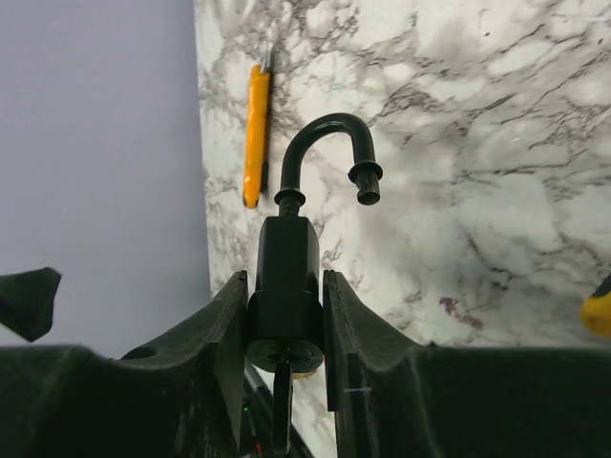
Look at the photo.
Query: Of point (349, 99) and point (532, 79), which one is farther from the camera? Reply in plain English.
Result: Depth comparison of point (532, 79) and point (349, 99): the farther is point (349, 99).
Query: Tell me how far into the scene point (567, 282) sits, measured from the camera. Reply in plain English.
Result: In this image, the depth of point (567, 282) is roughly 13.0 centimeters.
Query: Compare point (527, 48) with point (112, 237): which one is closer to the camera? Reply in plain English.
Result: Of the two, point (527, 48) and point (112, 237), the one nearest the camera is point (527, 48).
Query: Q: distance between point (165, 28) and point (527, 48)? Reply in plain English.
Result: The real-world distance between point (165, 28) and point (527, 48) is approximately 60.7 centimeters.
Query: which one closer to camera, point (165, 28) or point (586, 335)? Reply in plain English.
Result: Between point (165, 28) and point (586, 335), the one more in the foreground is point (586, 335).
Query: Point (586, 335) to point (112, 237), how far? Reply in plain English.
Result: The distance from point (586, 335) to point (112, 237) is 64.9 centimeters.
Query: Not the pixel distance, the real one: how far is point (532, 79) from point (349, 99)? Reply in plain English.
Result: The real-world distance between point (532, 79) and point (349, 99) is approximately 11.7 centimeters.
